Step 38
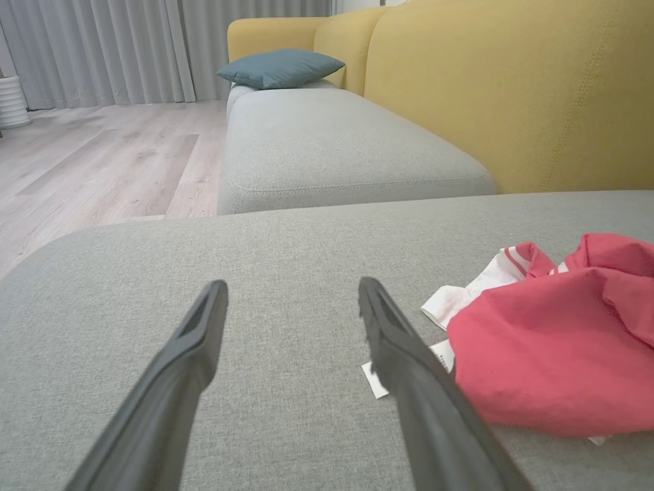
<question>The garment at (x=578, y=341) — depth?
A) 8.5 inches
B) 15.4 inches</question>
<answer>A) 8.5 inches</answer>
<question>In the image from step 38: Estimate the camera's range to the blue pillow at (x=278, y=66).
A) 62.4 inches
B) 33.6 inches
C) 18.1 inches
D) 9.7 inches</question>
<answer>A) 62.4 inches</answer>
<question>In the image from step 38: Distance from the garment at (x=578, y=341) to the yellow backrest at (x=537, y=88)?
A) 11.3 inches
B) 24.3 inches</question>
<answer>B) 24.3 inches</answer>
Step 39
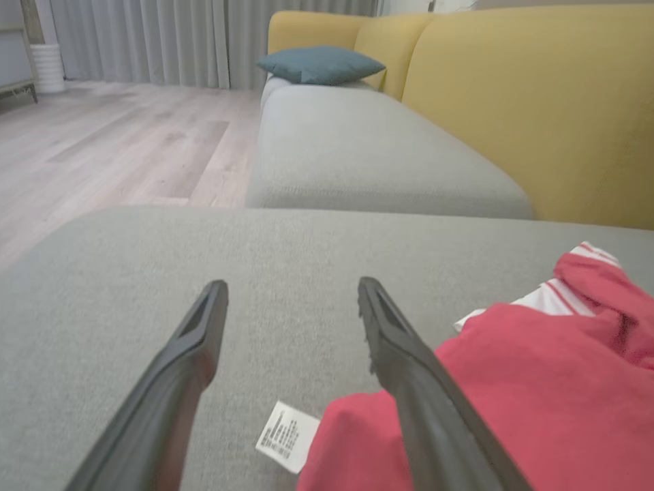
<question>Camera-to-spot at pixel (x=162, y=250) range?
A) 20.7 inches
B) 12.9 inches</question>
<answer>B) 12.9 inches</answer>
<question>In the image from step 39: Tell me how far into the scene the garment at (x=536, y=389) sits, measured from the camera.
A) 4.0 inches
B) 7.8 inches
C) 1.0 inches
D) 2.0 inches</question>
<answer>B) 7.8 inches</answer>
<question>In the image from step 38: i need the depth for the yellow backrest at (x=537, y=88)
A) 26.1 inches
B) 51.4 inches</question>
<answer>A) 26.1 inches</answer>
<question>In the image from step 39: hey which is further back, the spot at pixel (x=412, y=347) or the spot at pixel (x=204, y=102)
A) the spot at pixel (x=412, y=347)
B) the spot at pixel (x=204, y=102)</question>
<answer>B) the spot at pixel (x=204, y=102)</answer>
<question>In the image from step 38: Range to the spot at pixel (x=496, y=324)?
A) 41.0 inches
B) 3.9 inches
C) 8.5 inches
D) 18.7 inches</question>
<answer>C) 8.5 inches</answer>
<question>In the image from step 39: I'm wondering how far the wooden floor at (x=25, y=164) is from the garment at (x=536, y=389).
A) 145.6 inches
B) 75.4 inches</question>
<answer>B) 75.4 inches</answer>
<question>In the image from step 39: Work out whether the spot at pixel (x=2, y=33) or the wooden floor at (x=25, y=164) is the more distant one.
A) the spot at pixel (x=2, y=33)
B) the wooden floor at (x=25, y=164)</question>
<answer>A) the spot at pixel (x=2, y=33)</answer>
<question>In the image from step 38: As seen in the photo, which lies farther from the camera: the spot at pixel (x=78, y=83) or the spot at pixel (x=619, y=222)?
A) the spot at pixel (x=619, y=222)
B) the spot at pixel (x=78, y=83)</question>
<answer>B) the spot at pixel (x=78, y=83)</answer>
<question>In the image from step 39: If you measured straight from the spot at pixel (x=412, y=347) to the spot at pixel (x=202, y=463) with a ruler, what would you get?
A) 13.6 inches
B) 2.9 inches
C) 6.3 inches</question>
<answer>C) 6.3 inches</answer>
